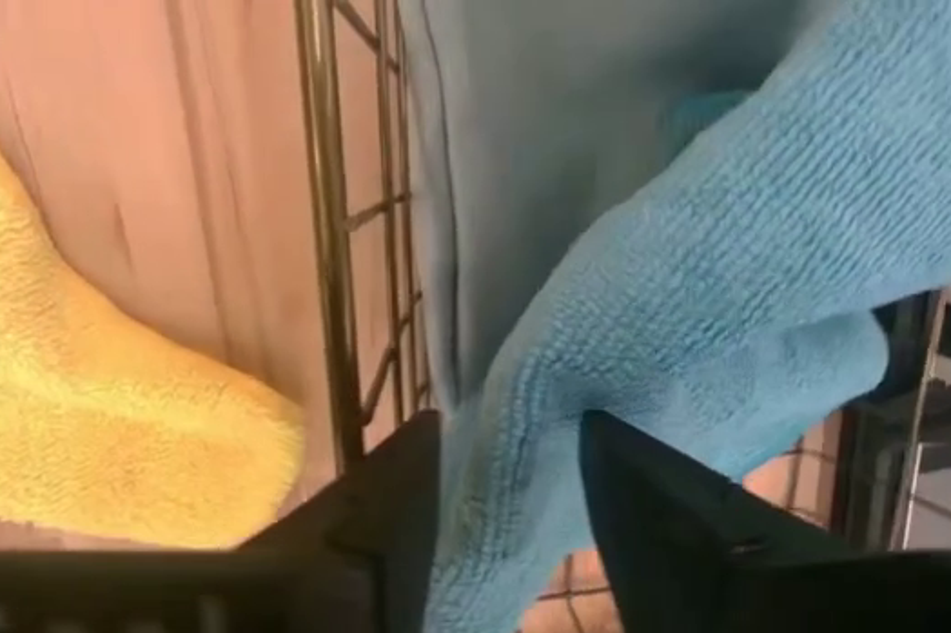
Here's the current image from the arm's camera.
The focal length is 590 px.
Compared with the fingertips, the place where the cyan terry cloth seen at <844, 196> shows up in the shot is higher.
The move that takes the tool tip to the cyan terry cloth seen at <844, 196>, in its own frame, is 5.7 centimeters to the right, 4.2 centimeters up and 0.7 centimeters forward.
